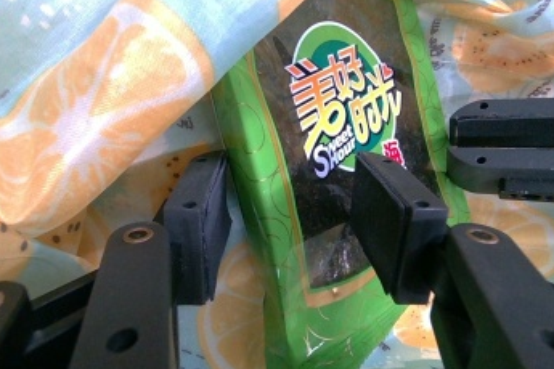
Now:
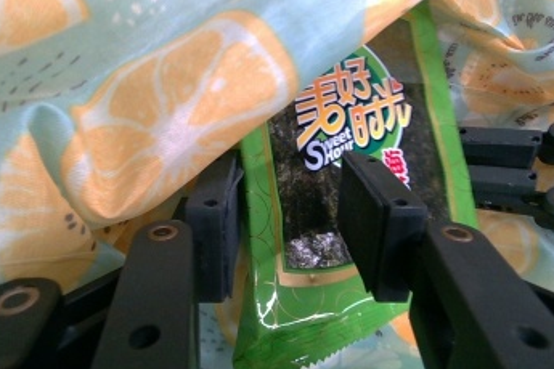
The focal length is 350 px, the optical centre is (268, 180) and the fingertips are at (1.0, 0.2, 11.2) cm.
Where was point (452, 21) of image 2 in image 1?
[429, 0]
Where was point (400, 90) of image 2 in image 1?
[391, 76]
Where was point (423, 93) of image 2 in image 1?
[411, 77]
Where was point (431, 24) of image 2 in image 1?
[411, 3]
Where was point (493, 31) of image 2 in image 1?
[474, 0]
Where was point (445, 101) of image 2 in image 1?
[431, 83]
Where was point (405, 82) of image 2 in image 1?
[395, 67]
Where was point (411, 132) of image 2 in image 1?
[403, 120]
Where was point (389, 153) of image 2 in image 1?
[388, 145]
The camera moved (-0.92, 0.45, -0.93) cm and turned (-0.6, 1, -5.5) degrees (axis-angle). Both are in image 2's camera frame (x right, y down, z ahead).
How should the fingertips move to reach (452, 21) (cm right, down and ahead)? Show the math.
Same point in image 1: (429, 0)
Lens distortion: small, but the parallax is too slight for a reliable depth
Depth by eye ≈ 14.7 cm
Right of the camera = (x - centre x) * depth / focal length = (452 - 268) * 14.7 / 350 = 7.7 cm
Down from the camera = (y - centre y) * depth / focal length = (21 - 180) * 14.7 / 350 = -6.7 cm
From the fingertips = (right, down, depth) - fingertips = (7.7, -6.7, 14.7) - (1.0, 0.2, 11.2) = (6.7, -6.9, 3.5) cm
Between the fingers? no
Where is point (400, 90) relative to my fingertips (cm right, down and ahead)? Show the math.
Same point in image 1: (391, 76)
Lens distortion: small
Without the rotation = (391, 76) rotated by (0.6, -1, 5.5) degrees = (394, 85)
Shift in x = 394 - 400 = -6 px, too small to triangulate
Depth by eye ≈ 14.2 cm
Right of the camera = (x - centre x) * depth / focal length = (400 - 268) * 14.2 / 350 = 5.4 cm
Down from the camera = (y - centre y) * depth / focal length = (90 - 180) * 14.2 / 350 = -3.7 cm
From the fingertips = (right, down, depth) - fingertips = (5.4, -3.7, 14.2) - (1.0, 0.2, 11.2) = (4.4, -3.9, 3.0) cm
Between the fingers? no
